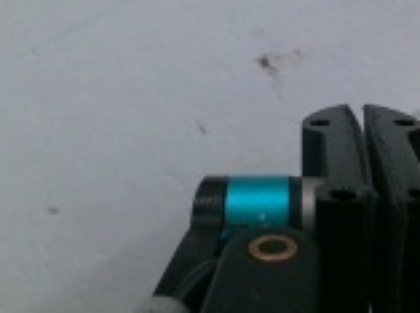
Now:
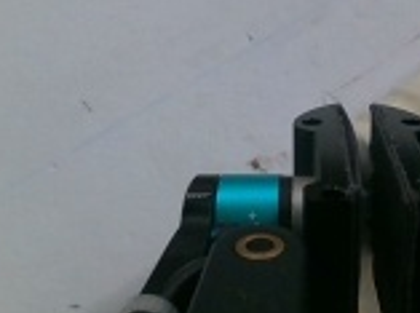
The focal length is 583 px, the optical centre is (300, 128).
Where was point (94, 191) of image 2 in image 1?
[80, 84]
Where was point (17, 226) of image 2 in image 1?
out of view
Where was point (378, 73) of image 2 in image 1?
out of view
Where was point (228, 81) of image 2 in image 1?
out of view
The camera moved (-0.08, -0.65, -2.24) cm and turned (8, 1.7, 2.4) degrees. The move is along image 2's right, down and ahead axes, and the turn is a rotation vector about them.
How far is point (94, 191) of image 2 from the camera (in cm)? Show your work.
Same point in image 1: (80, 84)
Lens distortion: small
With the camera's turn undone = (80, 84) rotated by (-8, -1.7, -2.4) degrees = (60, 175)
Disparity in x = 60 - 94 = -34 px
Pixels from centre = 60 - 300 = -240 px
Depth = (focal length × move right - pixels from centre × move ahead) / disparity = (583 × (-0.08) - (-240) × (-2.24)) / (-34) = (-46.64 - 537.6) / (-34) = -584.24 / (-34) = 17.2 cm
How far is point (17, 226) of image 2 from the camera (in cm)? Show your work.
Same point in image 1: out of view, so can't triangulate
Depth ≈ 15.5 cm
